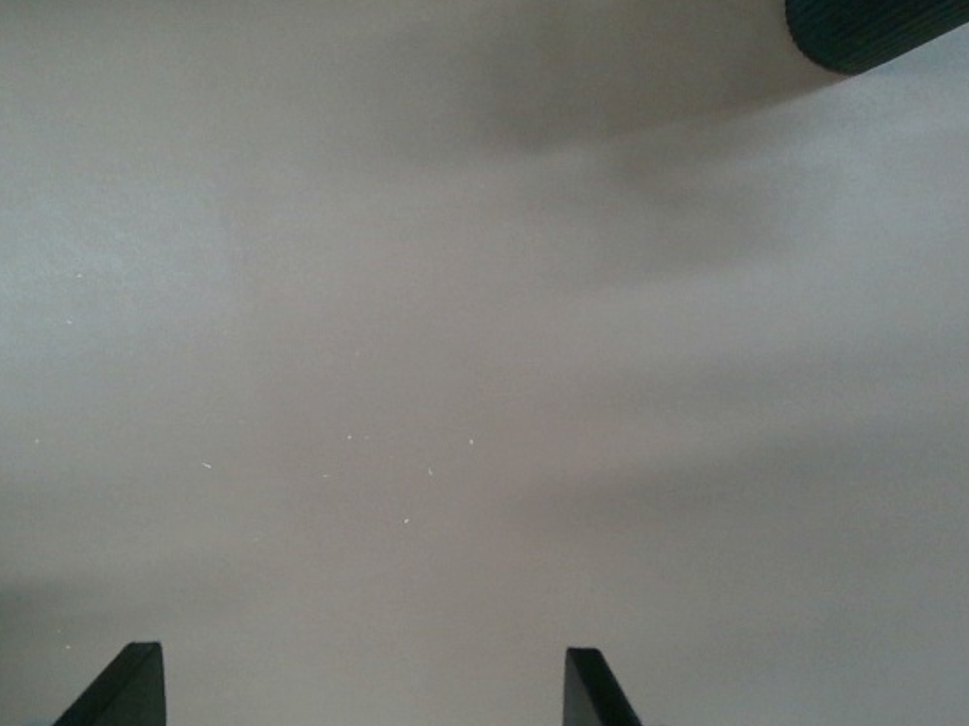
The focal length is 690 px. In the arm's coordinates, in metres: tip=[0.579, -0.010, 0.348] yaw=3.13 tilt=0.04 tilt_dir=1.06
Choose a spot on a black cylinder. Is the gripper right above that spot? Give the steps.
Black cylinder: at (848, 29)
Going straight down, the gripper lands at: (406, 424)
Gap right in the image ≈ 0.263 m
Gap up in the image ≈ 0.241 m
Image right, in the arm's axes = (cos(yaw), sin(yaw)) = (cos(3.13), sin(3.13)) = (-1.000, 0.012)
Image up, in the arm's axes = (-sin(yaw), cos(yaw)) = (-0.012, -1.000)
Move = gap right · image right + gap up · image up = 0.263 · (-1.000, 0.012) + 0.241 · (-0.012, -1.000) = (-0.266, -0.238) m
Goal = tip + move = (0.579, -0.010) + (-0.266, -0.238) = (0.313, -0.248) m
Length of the move = √((-0.266)² + (-0.238)²) = 0.357 m
Lined up (within 0.02 m)? 0.357 ≥ 0.02, so no
